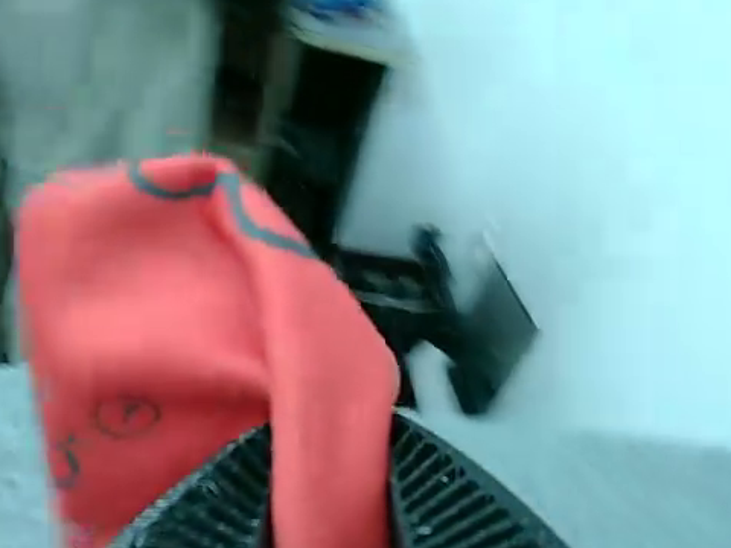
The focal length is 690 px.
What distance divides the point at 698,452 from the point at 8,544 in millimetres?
585

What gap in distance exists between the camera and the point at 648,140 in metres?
0.982

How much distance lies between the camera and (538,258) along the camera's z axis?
3.951 ft

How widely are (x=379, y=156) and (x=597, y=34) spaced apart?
75.1cm

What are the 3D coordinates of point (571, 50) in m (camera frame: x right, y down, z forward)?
(0.332, -0.359, 1.132)

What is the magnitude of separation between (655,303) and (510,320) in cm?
34.7

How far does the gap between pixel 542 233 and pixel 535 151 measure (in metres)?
0.146

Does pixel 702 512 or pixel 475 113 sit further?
pixel 475 113

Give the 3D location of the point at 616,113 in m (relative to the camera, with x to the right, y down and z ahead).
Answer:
(0.371, -0.238, 1.039)

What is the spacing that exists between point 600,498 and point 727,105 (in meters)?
0.545

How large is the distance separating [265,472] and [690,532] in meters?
0.568

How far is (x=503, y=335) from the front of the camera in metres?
1.302

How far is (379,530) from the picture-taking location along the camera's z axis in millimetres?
110

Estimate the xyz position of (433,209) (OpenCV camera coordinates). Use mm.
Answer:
(150, -143, 1540)

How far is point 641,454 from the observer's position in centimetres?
63.5

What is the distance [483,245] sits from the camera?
1.368m

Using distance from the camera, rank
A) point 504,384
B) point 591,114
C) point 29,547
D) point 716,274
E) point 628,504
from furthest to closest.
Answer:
1. point 504,384
2. point 591,114
3. point 716,274
4. point 628,504
5. point 29,547

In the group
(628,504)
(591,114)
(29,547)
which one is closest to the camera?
(29,547)

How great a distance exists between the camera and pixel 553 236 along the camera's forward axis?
1169 mm

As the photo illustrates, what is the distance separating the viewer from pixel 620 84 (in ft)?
3.388

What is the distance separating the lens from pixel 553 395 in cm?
115.9

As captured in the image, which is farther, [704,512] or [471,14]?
[471,14]

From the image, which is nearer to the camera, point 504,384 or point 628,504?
point 628,504
